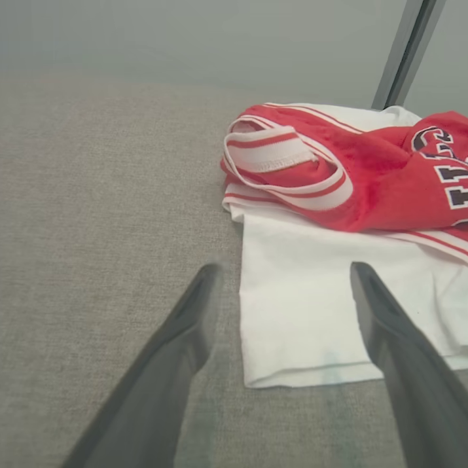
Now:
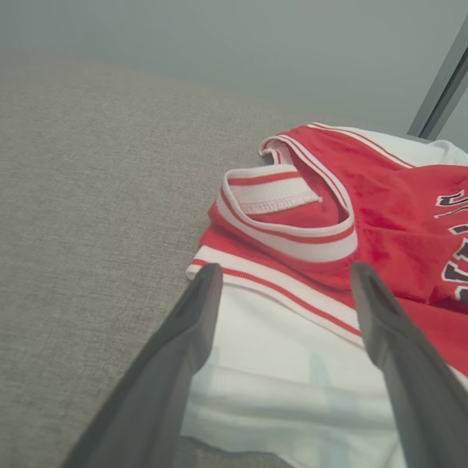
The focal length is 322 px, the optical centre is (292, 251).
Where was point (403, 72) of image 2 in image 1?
[358, 49]
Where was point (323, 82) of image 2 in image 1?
[281, 68]
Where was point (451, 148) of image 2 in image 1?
[403, 112]
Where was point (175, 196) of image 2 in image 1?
[129, 184]
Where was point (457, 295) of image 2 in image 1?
moved
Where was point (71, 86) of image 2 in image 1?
[20, 95]
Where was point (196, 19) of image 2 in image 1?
[144, 19]
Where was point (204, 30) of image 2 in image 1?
[154, 29]
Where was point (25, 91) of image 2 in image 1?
out of view
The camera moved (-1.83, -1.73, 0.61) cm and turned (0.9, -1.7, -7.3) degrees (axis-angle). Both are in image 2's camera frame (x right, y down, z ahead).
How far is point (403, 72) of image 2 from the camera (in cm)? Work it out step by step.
Match in image 1: (358, 49)
Lens distortion: small
Without the rotation = (358, 49) rotated by (-0.9, 1.7, 7.3) degrees = (392, 65)
Disparity in x = 392 - 403 = -11 px
Pixels from centre = 392 - 292 = 100 px
Depth = (focal length * move right - pixels from centre * move ahead) / disparity = (322 * (-1.83) - 100 * 0.61) / (-11) = (-589.26 - 61) / (-11) = -650.26 / (-11) = 59.1 cm
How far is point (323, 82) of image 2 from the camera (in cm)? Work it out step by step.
Match in image 1: (281, 68)
Lens distortion: small
Without the rotation = (281, 68) rotated by (-0.9, 1.7, 7.3) degrees = (313, 75)
Disparity in x = 313 - 323 = -10 px
Pixels from centre = 313 - 292 = 21 px
Depth = (focal length * move right - pixels from centre * move ahead) / disparity = (322 * (-1.83) - 21 * 0.61) / (-10) = (-589.26 - 12.81) / (-10) = -602.07 / (-10) = 60.2 cm
